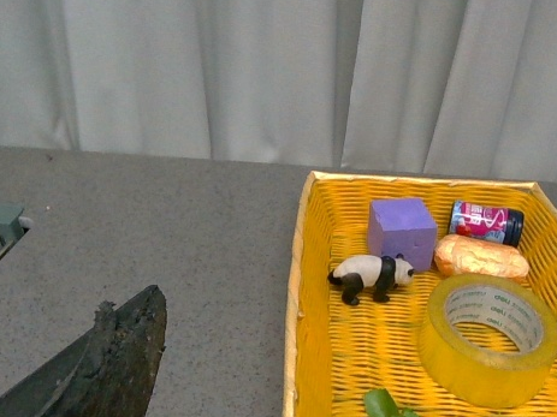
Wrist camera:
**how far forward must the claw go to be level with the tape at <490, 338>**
26.0 cm

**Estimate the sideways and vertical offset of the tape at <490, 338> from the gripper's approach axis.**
right: 15.7 cm, then down: 26.6 cm

